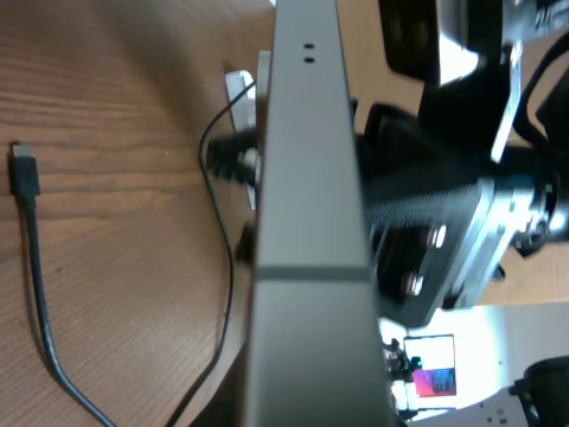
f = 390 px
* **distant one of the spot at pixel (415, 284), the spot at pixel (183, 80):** the spot at pixel (183, 80)
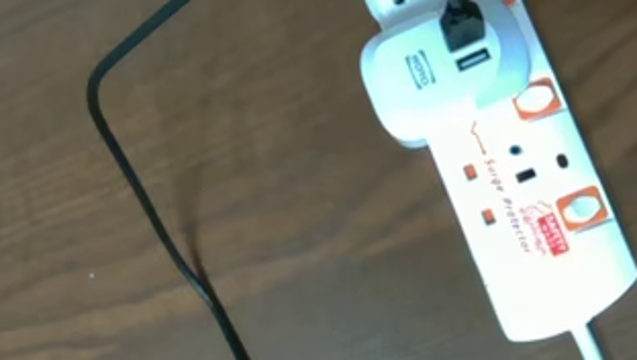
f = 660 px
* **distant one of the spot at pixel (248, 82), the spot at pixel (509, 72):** the spot at pixel (248, 82)
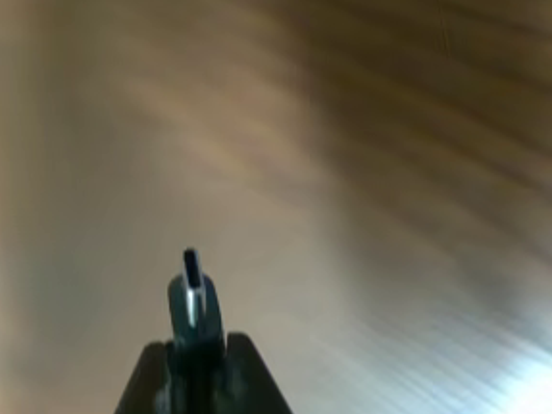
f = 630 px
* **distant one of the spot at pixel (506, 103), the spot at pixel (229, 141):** the spot at pixel (229, 141)
